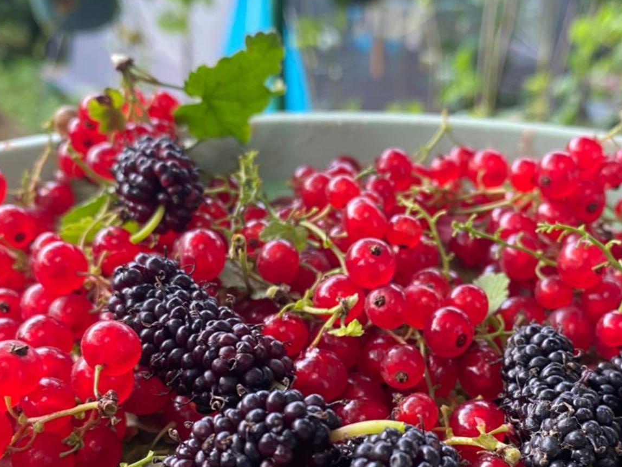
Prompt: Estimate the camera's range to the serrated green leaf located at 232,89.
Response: Around 0.198 m.

